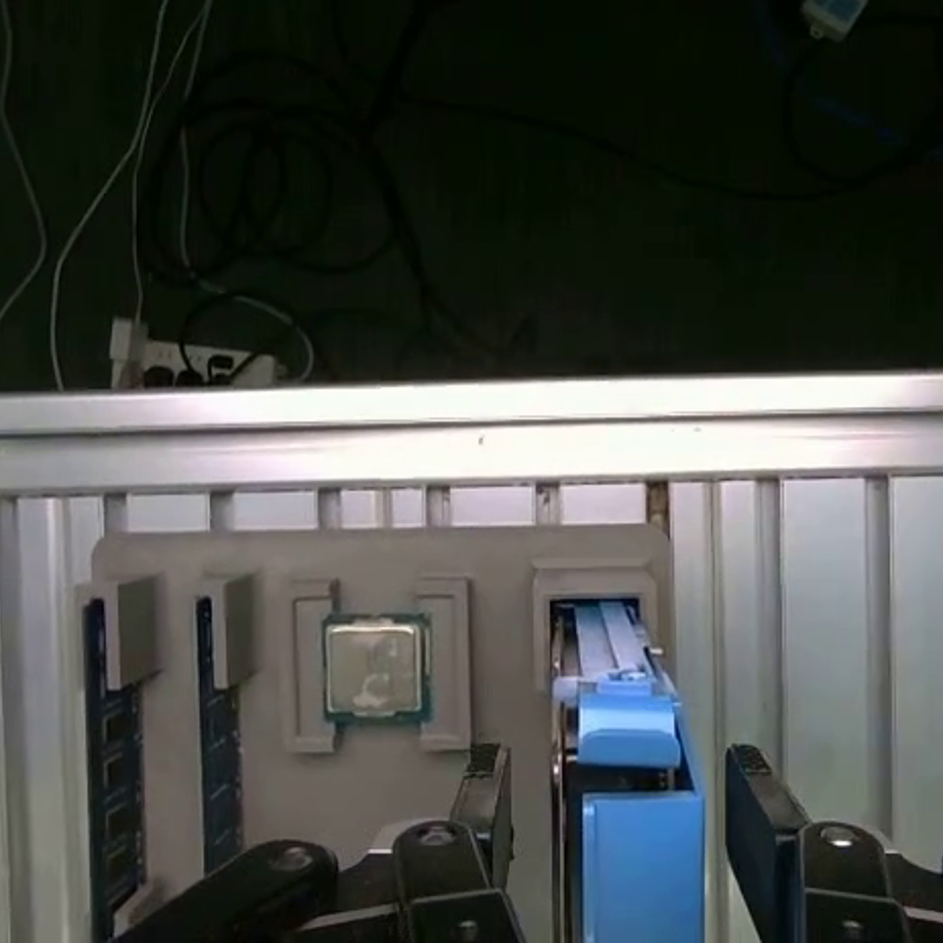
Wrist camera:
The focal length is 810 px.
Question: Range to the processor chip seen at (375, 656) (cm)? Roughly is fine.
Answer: 27 centimetres, roughly.

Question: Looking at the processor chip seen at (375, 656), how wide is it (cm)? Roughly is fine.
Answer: roughly 3 centimetres

